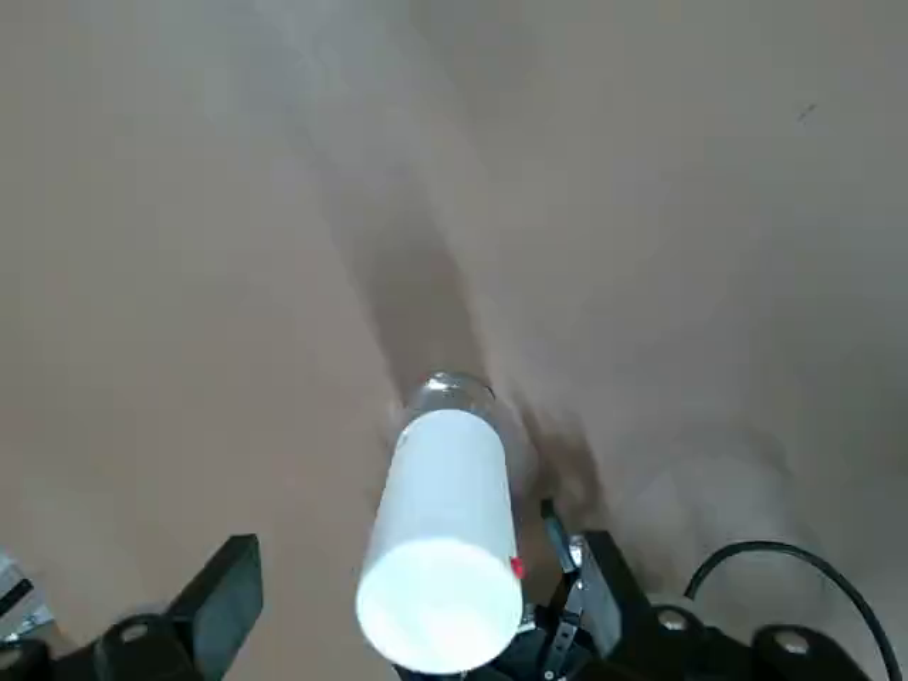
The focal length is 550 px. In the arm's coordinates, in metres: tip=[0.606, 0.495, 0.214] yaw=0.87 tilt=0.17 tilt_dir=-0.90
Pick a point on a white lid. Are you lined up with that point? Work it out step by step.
White lid: at (440, 603)
Where the gripper would land: (453, 343)
Error right in the picture ≈ 0.002 m
Error up in the picture ≈ -0.043 m
Picture right, in the arm's axes = (cos(yaw), sin(yaw)) = (cos(0.87), sin(0.87)) = (0.645, 0.764)
Picture up, in the arm's axes = (-sin(yaw), cos(yaw)) = (-0.764, 0.645)
Move = error right × picture right + error up × picture up = 0.002 × (0.645, 0.764) + (-0.043) × (-0.764, 0.645) = (0.034, -0.026) m
Goal = tip + move = (0.606, 0.495) + (0.034, -0.026) = (0.640, 0.469) m
Distance to move = √(0.034² + (-0.026)²) = 0.043 m
Lined up (within 0.02 m)? 0.043 ≥ 0.02, so no
